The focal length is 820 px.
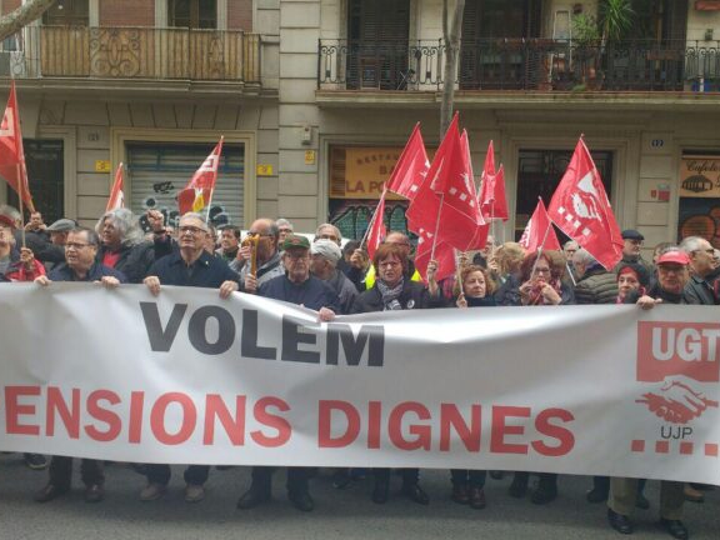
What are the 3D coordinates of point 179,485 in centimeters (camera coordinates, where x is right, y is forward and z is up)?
(-127, 570, -151)

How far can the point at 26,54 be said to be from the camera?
1586 centimetres

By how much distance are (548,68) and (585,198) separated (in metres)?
10.0

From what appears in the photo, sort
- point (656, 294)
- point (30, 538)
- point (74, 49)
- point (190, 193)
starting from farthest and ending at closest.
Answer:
point (74, 49) > point (190, 193) > point (656, 294) > point (30, 538)

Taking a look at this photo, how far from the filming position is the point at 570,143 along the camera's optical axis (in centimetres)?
1668

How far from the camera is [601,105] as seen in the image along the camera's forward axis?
52.1 ft

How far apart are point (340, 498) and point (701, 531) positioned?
7.53ft

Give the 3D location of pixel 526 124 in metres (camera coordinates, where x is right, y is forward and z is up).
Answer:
(3.33, 16.52, 2.91)

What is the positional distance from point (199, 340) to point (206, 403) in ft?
1.27

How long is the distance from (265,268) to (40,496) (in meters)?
2.48

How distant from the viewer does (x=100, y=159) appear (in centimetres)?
1648

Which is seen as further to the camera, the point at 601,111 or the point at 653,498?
the point at 601,111

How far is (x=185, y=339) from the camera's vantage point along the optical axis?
5.02 metres

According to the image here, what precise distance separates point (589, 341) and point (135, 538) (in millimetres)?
2931

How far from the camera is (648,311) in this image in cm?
501

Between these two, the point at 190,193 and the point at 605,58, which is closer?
the point at 190,193

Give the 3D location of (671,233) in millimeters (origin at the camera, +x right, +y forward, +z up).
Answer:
(6225, 16658, 737)

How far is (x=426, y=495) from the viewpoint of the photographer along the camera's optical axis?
5579 mm

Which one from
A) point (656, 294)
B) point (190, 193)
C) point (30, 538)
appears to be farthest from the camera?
point (190, 193)

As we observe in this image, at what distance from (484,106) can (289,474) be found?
39.4 ft

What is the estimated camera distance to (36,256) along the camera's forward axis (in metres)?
7.38

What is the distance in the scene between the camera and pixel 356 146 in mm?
16841
